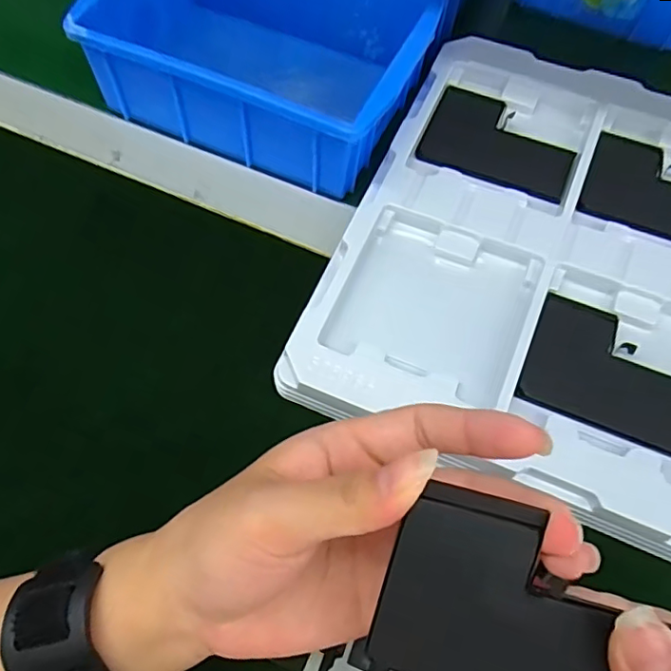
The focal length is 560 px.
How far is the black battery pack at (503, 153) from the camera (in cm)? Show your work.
Opposite edges: (427, 123), (571, 169)
Physical span: about 9.6 cm
Apparent span = sqrt((571 - 427)^2 + (169 - 123)^2) = 151 px
Distance from the camera = focal length * physical span / apparent span = 560 * 9.6 / 151 = 35.6 cm
